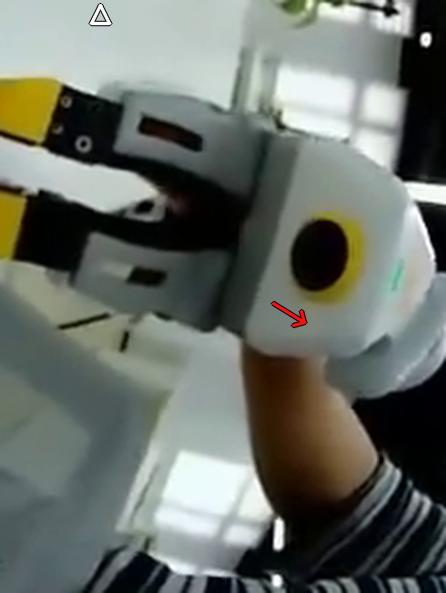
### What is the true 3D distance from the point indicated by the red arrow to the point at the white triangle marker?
about 0.365 m

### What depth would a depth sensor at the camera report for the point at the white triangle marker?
about 0.375 m

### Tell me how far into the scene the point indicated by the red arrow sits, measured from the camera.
about 0.158 m

